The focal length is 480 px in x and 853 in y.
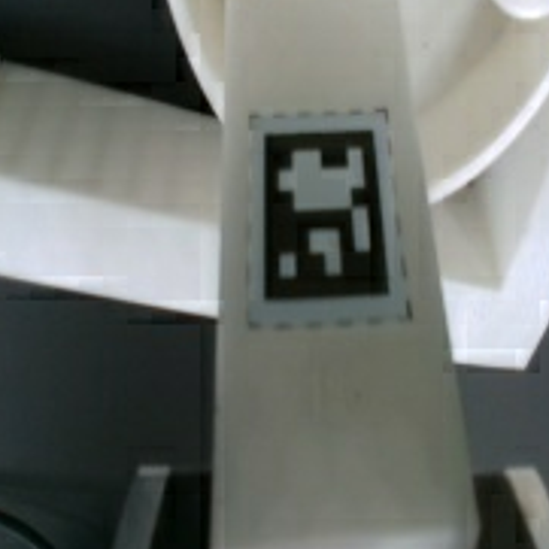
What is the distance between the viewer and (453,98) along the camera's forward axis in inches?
5.16

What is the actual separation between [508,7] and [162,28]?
9.4cm

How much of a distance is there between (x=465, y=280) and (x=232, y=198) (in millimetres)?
90

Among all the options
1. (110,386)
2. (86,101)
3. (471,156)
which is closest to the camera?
(471,156)

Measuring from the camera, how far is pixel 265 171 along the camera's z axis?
7.9 cm

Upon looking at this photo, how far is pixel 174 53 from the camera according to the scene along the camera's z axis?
14.5 cm

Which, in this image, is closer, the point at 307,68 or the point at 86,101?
the point at 307,68

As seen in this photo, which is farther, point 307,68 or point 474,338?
point 474,338

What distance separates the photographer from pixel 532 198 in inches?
5.07

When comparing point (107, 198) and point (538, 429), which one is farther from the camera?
point (538, 429)

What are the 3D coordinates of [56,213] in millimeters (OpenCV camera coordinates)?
(-57, -9, 130)

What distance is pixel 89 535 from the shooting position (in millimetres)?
249

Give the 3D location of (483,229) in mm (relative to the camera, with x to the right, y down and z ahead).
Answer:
(67, -8, 150)

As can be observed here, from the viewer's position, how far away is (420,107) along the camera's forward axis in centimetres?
13.6

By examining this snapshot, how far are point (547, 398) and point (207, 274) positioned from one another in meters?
0.162

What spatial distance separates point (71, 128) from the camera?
0.138 metres

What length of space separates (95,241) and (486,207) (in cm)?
11.8

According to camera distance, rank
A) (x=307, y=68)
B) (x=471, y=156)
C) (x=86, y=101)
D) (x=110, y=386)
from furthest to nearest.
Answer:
(x=110, y=386) → (x=86, y=101) → (x=471, y=156) → (x=307, y=68)

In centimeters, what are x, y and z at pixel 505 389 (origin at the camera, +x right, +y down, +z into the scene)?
(10.2, 2.9, 20.8)

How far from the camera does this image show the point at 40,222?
131 mm

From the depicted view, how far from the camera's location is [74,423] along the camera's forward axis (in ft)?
0.702

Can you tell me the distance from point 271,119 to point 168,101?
0.078 m

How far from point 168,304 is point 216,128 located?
34 millimetres
